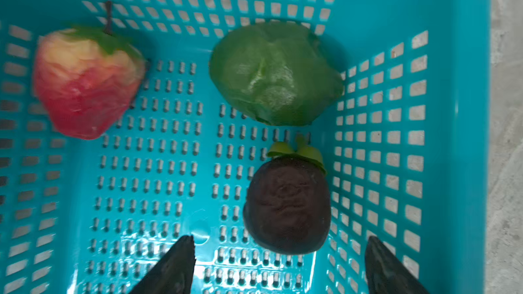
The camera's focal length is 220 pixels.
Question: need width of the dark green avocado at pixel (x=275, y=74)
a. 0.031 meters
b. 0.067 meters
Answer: b

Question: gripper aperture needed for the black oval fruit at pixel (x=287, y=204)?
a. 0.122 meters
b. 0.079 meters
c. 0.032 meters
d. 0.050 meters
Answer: d

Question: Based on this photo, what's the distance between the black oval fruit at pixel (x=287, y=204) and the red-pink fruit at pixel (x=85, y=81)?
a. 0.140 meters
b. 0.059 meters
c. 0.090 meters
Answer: a

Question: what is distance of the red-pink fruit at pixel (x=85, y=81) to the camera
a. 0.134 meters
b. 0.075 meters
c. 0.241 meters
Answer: a

